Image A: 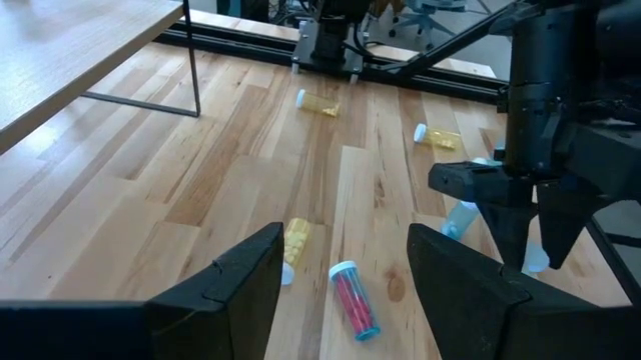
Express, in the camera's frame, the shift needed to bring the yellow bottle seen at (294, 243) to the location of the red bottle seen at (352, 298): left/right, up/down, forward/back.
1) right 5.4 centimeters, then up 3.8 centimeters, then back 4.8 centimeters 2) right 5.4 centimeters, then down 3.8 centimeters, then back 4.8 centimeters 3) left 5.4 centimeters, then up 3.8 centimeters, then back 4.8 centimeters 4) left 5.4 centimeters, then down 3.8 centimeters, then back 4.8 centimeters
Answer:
2)
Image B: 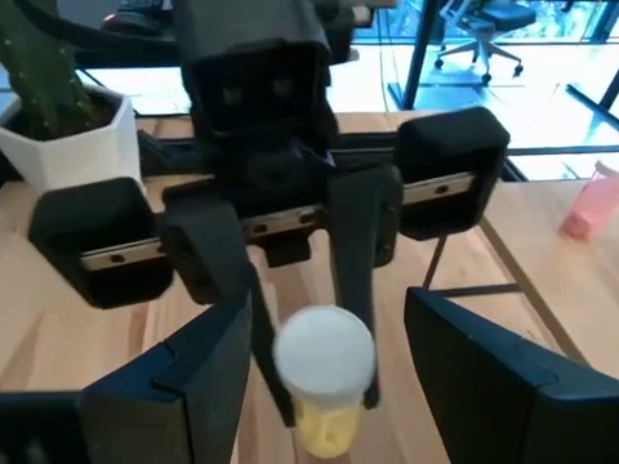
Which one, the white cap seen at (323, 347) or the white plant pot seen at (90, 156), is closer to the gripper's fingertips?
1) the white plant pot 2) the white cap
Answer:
2)
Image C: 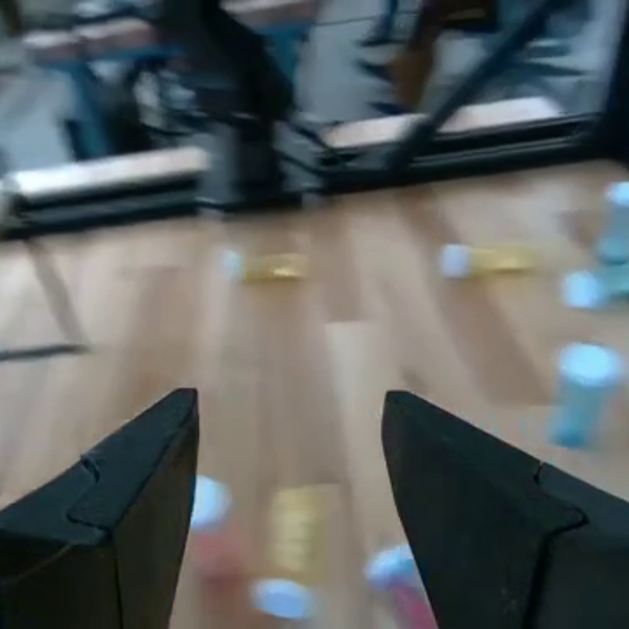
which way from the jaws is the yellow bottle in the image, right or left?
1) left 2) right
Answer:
2)
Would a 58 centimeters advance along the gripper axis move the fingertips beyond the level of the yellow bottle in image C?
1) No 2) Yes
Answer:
2)
